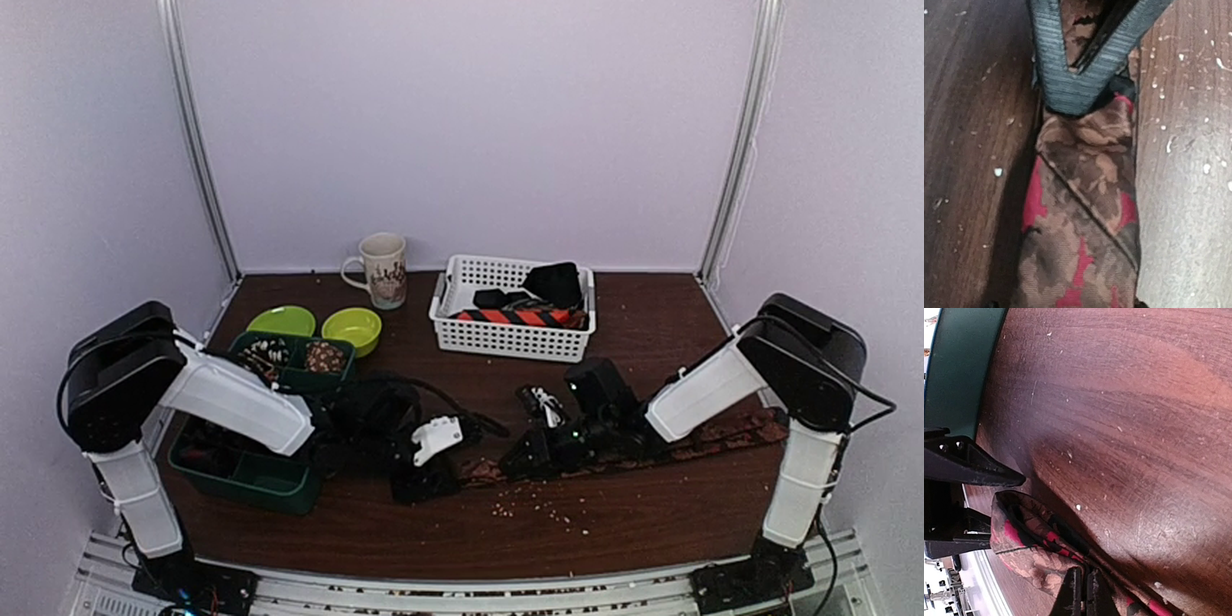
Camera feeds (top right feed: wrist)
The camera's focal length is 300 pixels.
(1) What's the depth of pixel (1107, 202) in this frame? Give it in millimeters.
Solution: Around 85 millimeters
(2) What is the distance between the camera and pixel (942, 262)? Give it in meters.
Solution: Around 0.101 meters
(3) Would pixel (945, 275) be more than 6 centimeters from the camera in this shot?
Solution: Yes
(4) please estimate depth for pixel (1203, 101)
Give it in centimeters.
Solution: Around 12.7 centimeters
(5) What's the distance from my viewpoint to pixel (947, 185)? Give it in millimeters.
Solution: Around 111 millimeters
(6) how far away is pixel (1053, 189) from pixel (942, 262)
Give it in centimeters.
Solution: Around 5.7 centimeters
